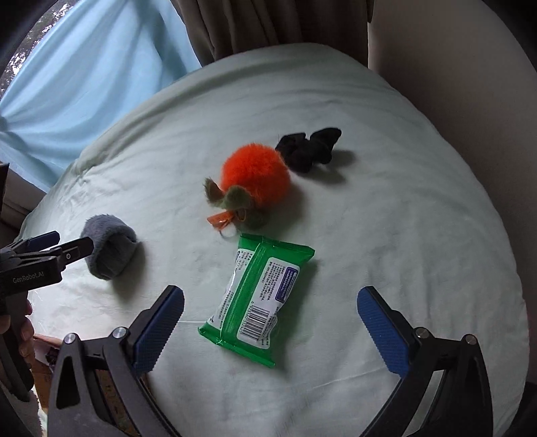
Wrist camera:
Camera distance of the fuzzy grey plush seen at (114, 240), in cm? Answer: That's 19.9 centimetres.
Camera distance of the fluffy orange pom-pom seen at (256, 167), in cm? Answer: That's 17.6 centimetres.
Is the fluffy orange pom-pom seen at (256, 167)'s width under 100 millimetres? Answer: yes
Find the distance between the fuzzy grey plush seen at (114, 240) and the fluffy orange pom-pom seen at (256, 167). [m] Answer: About 0.190 metres apart.
